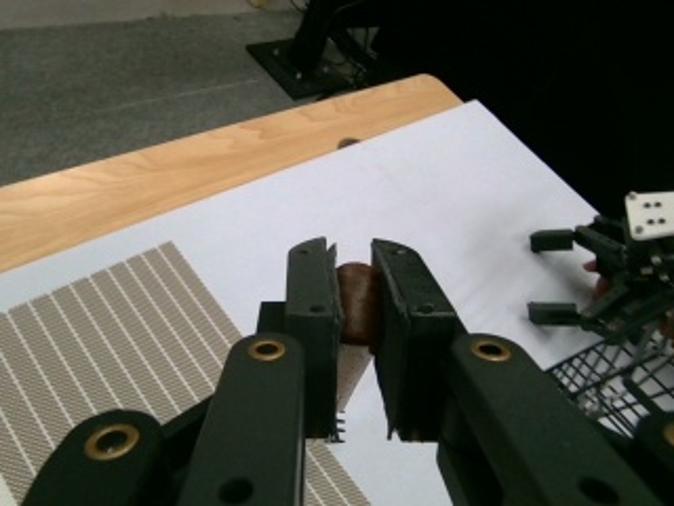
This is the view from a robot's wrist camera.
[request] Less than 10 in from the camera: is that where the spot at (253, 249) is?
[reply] no
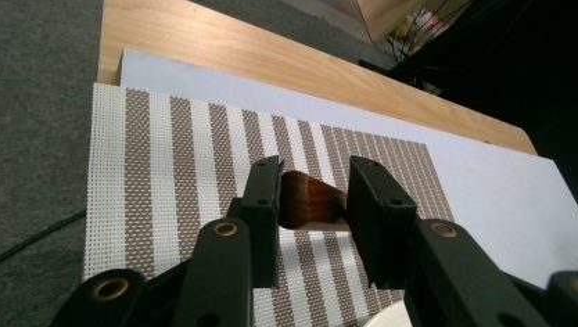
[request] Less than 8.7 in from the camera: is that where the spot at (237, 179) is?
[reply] yes
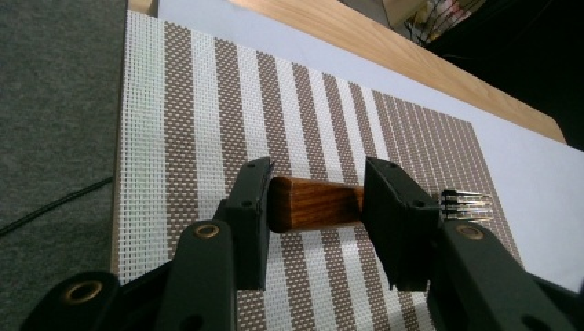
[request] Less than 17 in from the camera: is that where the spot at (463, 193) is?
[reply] yes
